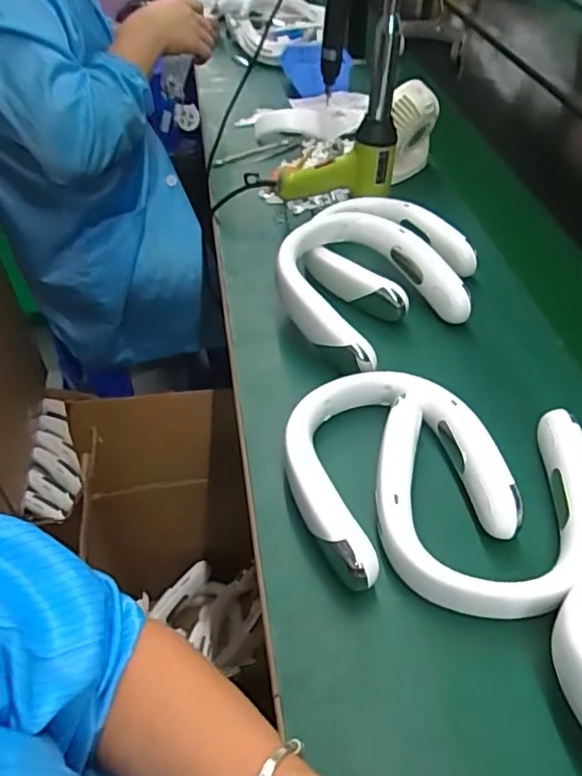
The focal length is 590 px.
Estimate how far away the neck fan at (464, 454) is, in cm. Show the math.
Edges: (295, 504), (491, 435)
True size ~ 19.6 cm
Size in the image = sqrt((491 - 295)**2 + (504 - 435)**2) = 208 px
Distance = focal length * true size / size in the image = 590 * 19.6 / 208 = 55.6 cm
